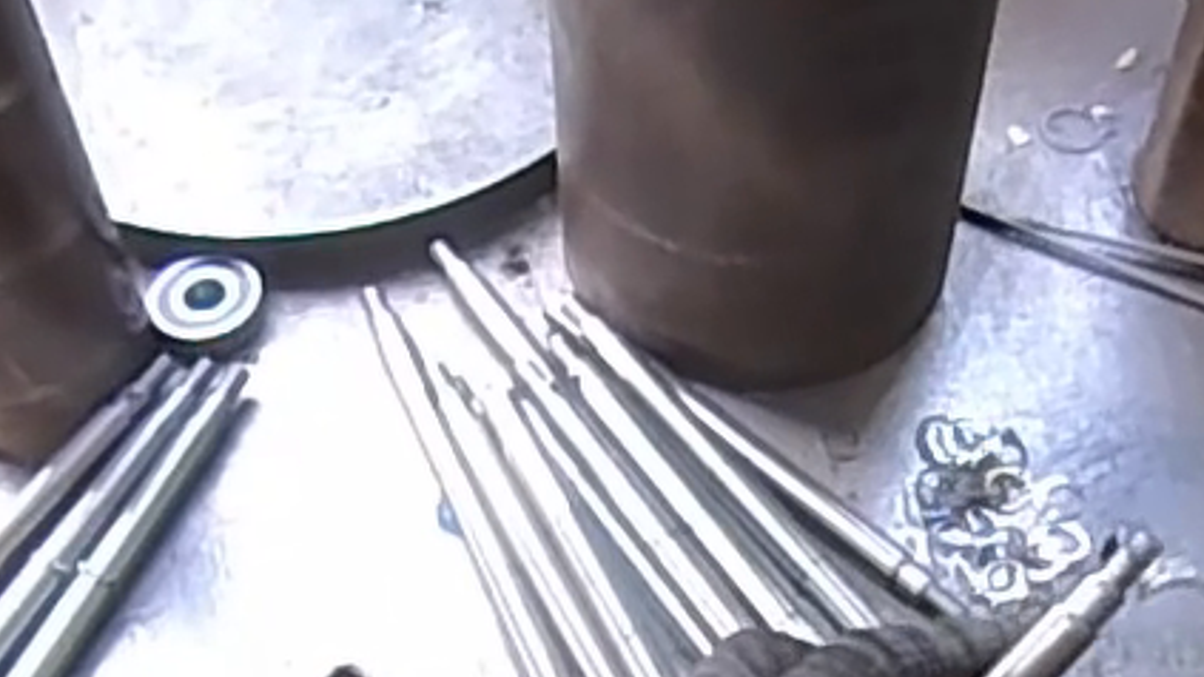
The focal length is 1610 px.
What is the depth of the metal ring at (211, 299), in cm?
51.9
